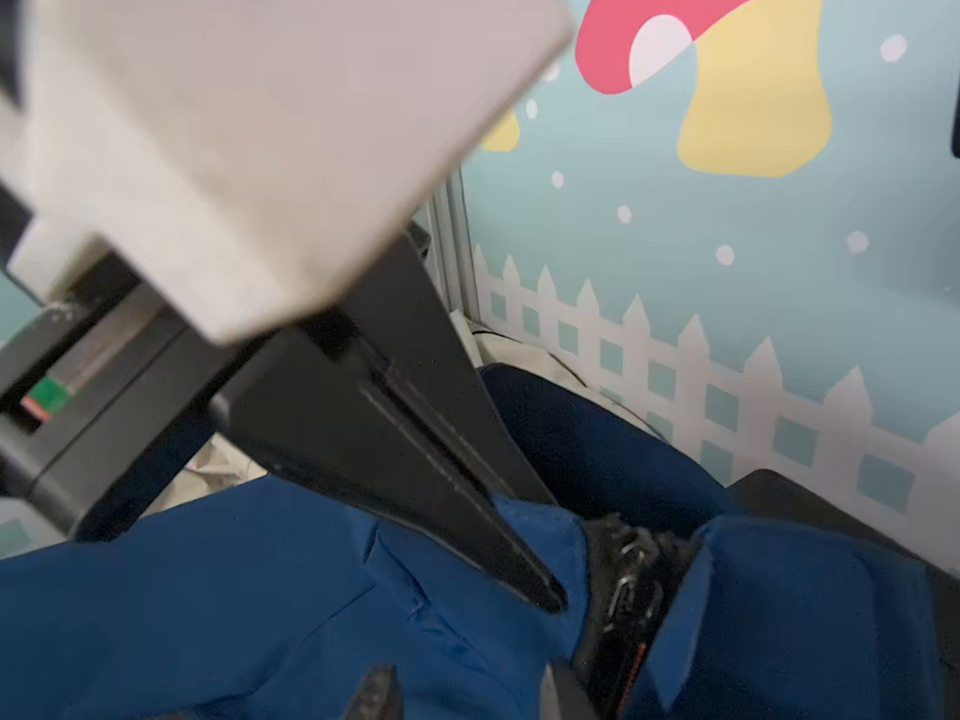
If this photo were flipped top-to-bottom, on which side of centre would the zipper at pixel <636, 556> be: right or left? right
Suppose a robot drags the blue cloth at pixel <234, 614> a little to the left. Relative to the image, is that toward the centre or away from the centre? away from the centre
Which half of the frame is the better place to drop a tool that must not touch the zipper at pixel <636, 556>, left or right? left
